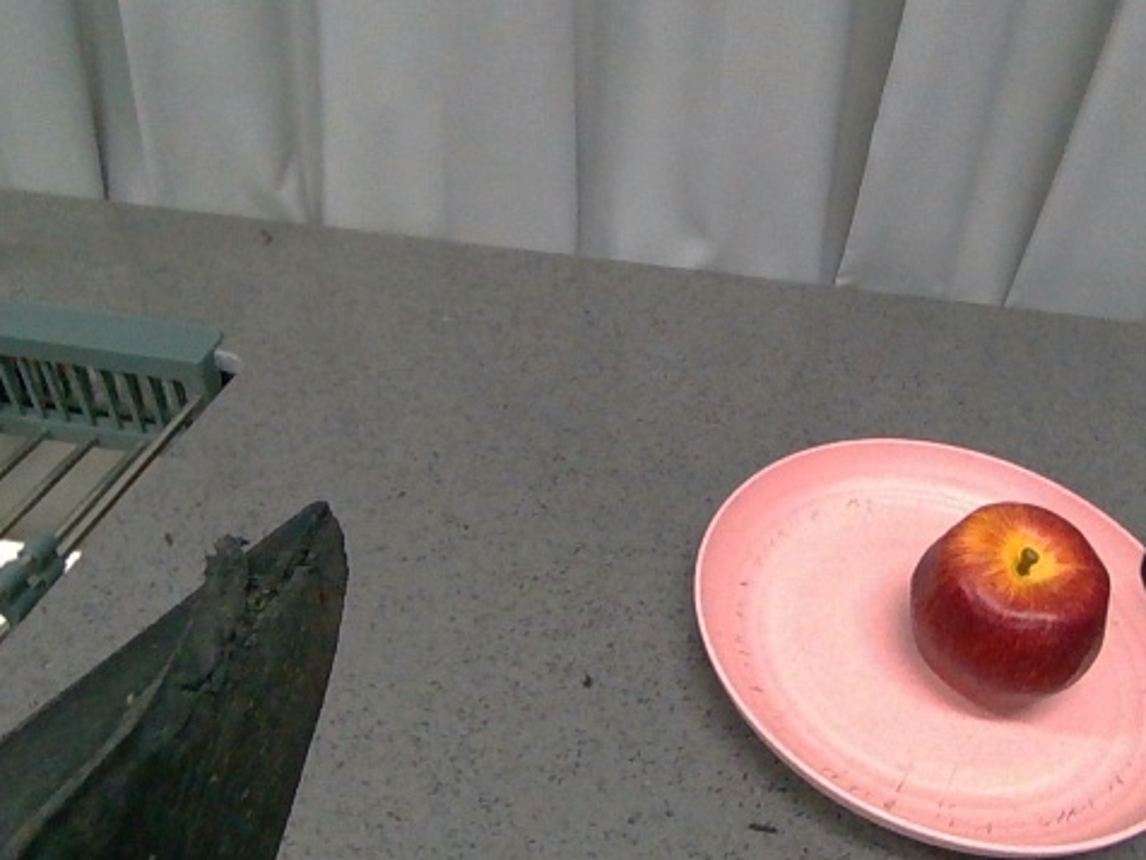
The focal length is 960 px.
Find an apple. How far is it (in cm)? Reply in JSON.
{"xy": [1009, 601], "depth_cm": 37.6}
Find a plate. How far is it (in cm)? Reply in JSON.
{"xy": [817, 637], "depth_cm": 43.9}
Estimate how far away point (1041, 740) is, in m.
0.40
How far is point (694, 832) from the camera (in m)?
0.36
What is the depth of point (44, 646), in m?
0.42
